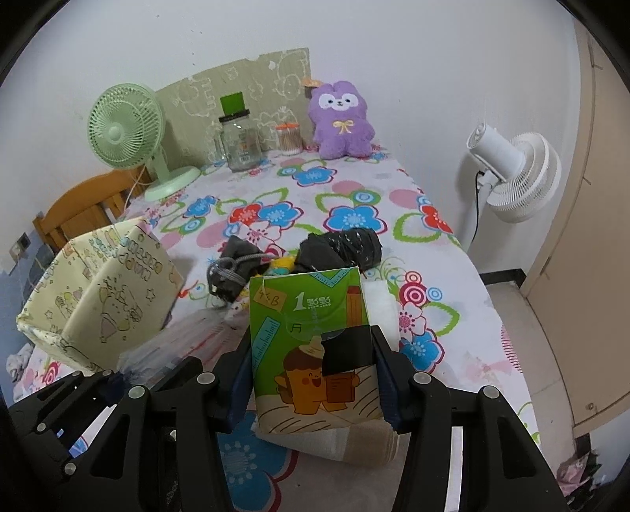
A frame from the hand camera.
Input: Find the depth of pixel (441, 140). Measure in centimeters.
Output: About 57.1 centimeters
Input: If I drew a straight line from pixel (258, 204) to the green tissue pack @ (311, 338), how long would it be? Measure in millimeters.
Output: About 321 millimeters
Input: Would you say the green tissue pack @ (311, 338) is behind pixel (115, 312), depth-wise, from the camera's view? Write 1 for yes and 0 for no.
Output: 0
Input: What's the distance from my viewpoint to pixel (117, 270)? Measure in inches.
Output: About 6.3 inches
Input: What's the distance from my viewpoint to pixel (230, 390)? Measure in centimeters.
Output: About 7.1 centimeters
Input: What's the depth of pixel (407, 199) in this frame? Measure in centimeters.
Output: About 33.6 centimeters
